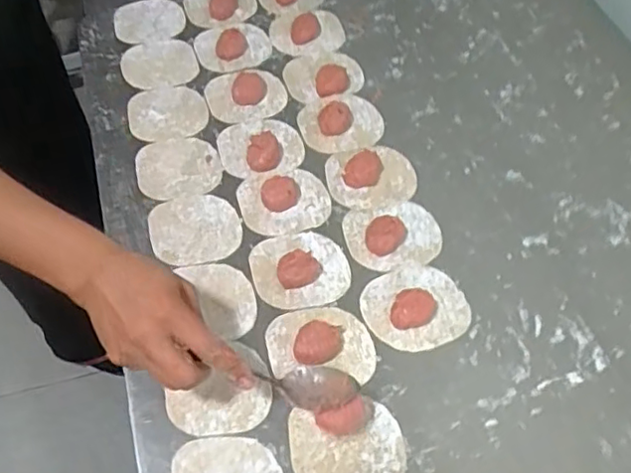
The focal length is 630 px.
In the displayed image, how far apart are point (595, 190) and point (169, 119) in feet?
1.415

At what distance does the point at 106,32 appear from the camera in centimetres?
74.7

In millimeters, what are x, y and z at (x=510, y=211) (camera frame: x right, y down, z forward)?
(181, -23, 624)

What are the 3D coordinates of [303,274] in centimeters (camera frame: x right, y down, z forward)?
(-1.2, 3.4, 55.7)

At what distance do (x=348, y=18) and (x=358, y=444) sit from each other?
1.646ft

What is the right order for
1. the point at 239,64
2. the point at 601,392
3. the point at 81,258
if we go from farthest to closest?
the point at 239,64 > the point at 601,392 > the point at 81,258

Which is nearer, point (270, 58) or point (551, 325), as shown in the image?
point (551, 325)

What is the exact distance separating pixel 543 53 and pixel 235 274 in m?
0.443

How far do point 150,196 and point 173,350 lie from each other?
0.227 meters

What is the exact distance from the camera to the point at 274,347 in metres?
0.538

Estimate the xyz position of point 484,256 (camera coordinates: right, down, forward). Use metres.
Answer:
(0.150, 0.019, 0.594)

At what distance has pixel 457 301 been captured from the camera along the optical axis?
22.29 inches

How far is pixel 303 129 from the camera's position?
678mm

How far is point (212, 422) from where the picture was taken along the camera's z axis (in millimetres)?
498

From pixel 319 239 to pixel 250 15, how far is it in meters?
0.338

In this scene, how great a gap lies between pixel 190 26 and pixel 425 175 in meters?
0.342

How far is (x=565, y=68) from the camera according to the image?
0.728 metres

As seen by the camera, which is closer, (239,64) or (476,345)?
(476,345)

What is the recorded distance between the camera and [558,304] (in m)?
0.569

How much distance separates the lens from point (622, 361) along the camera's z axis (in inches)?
21.36

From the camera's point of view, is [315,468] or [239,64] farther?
[239,64]

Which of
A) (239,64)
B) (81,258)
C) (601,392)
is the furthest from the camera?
(239,64)

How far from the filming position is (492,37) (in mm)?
766
